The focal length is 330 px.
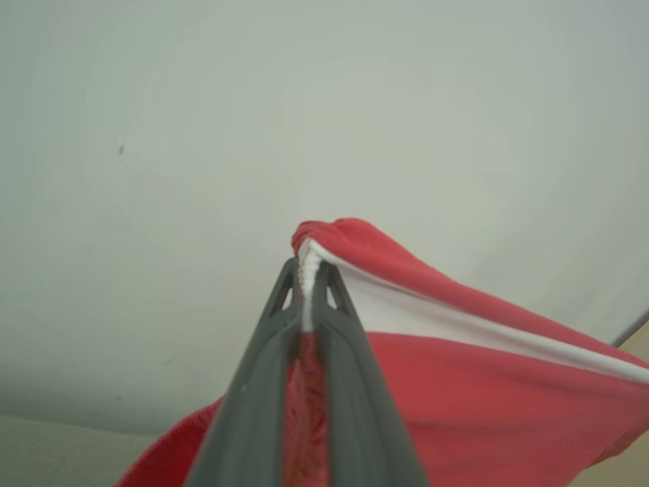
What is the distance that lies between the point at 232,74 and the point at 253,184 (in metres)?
0.119

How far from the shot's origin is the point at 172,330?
17.00 inches

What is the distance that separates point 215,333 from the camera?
1.523ft

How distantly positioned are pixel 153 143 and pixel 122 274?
161 mm

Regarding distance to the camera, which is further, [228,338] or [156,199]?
[228,338]

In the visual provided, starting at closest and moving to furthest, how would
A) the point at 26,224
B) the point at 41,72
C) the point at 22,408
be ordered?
1. the point at 41,72
2. the point at 26,224
3. the point at 22,408

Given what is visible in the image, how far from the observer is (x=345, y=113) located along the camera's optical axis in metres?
0.387

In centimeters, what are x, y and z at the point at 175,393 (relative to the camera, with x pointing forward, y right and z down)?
(47.3, -22.8, 22.9)

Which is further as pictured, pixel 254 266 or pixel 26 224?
pixel 254 266

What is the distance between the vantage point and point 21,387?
36.7 cm

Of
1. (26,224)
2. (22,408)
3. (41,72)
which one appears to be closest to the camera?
(41,72)

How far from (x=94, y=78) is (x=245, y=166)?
0.549ft

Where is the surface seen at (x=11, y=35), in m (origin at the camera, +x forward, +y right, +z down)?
(0.256, -0.270, -0.181)

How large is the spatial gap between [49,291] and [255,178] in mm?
271

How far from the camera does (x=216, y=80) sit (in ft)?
1.116

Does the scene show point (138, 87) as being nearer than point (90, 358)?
Yes

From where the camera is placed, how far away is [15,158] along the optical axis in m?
0.288

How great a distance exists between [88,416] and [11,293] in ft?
0.708

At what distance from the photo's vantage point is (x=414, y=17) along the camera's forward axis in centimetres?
37.1

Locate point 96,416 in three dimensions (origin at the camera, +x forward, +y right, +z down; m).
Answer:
(0.428, -0.328, 0.248)

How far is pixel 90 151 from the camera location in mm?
315

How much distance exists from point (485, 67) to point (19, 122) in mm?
513

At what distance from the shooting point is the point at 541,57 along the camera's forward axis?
434 millimetres
